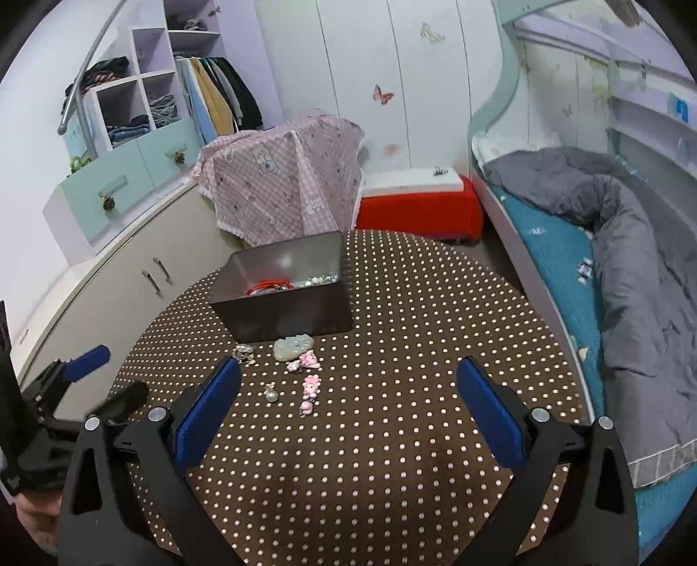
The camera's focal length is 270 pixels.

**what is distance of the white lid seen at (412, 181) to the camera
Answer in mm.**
Around 1359 millimeters

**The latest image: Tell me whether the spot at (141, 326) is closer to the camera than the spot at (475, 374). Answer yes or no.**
No

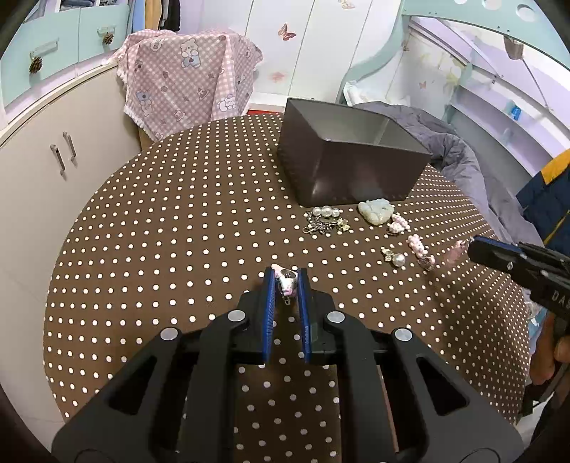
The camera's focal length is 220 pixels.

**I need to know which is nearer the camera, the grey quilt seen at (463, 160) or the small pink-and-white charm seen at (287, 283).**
The small pink-and-white charm

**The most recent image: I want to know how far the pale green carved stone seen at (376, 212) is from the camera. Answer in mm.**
Around 197 millimeters

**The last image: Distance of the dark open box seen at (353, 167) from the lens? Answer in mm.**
Around 172 millimeters

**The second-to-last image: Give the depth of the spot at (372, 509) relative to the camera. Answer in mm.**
Around 141 millimeters

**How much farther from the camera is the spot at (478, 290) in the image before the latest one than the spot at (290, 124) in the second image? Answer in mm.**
85 millimeters

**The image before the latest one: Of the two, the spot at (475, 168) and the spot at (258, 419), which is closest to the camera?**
The spot at (258, 419)

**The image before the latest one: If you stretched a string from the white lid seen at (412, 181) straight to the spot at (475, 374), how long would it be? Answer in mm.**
Around 1430 millimeters

